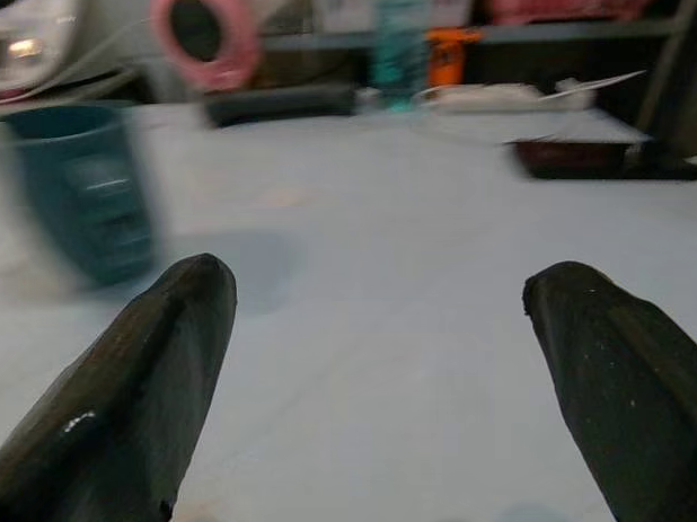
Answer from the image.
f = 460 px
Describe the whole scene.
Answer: Two dark gripper fingers reach in from the bottom corners over a pale, mostly empty tabletop. A teal cup stands at the left, and a blurry assortment of items, including a pink-framed round object, something orange and a white item with a cable, sits along the back. The picture is somewhat blurred.
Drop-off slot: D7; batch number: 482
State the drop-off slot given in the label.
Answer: Slot D7
Need depth of pixel column 102, row 265 from the camera. Answer in a sentence.
Answer: The camera is separated from pixel column 102, row 265 by 0.262 m.
Find the distance between pixel column 70, row 149 and the camera. Tell me briefly.
Answer: The depth of pixel column 70, row 149 is 0.220 m.
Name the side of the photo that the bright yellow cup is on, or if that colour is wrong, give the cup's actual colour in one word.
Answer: Teal
Between pixel column 680, row 436 and the mug at column 89, row 193, what's closest to the camera? Answer in a sentence.
Answer: In this photo, of pixel column 680, row 436 and the mug at column 89, row 193, the one closer to the camera is pixel column 680, row 436.
Distance between pixel column 70, row 149 and the mug at column 89, row 193 please
Answer in a sentence.
Answer: The straight-line distance between pixel column 70, row 149 and the mug at column 89, row 193 is 0.025 m.
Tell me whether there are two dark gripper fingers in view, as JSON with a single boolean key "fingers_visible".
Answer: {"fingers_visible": true}
